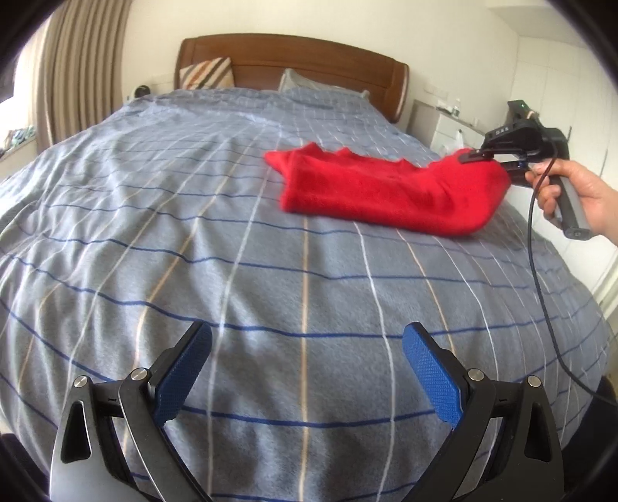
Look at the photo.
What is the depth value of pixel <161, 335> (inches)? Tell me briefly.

4.5 inches, roughly.

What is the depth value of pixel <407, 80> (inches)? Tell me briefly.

54.8 inches, roughly.

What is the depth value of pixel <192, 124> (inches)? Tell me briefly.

21.9 inches, roughly.

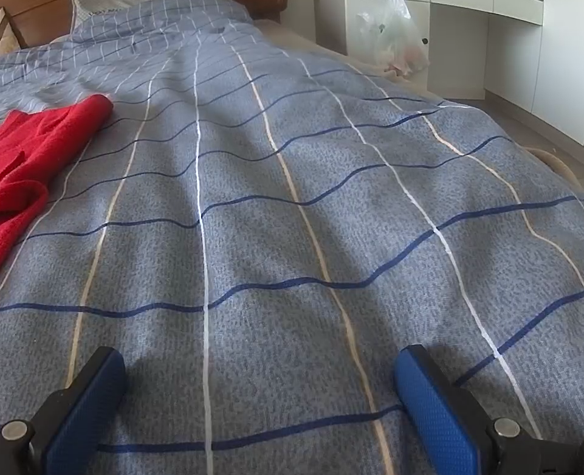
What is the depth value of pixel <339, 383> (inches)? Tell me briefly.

3.6 inches, roughly.

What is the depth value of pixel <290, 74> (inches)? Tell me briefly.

10.8 inches, roughly.

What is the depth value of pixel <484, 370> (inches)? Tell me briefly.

3.4 inches, roughly.

